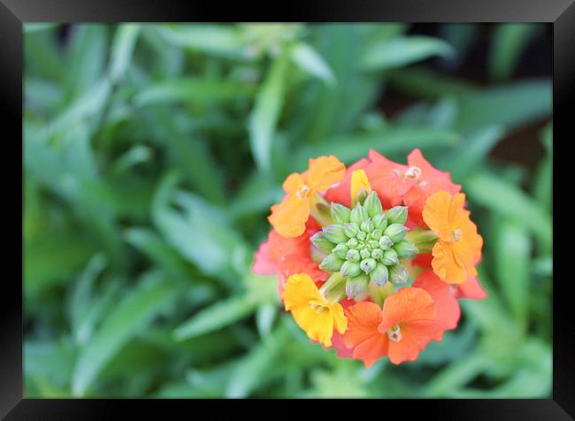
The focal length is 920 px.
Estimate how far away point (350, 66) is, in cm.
35.2
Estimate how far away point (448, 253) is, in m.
0.184
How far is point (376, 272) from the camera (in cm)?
19.1
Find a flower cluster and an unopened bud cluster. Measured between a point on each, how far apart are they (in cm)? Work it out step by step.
Flower cluster: at (372, 256), depth ≈ 19.1 cm
Unopened bud cluster: at (365, 245), depth ≈ 19.2 cm
Difference across the image ≈ 0.3 cm
Depth difference = 19.2 − 19.1 = 0.1 cm
Straight-line distance = √(difference across the image² + depth difference²) = √(0.3² + 0.1²) = 0.3 cm
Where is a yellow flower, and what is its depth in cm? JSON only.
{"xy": [303, 195], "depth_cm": 19.3}
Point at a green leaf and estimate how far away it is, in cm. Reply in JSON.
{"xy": [120, 329], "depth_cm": 31.3}
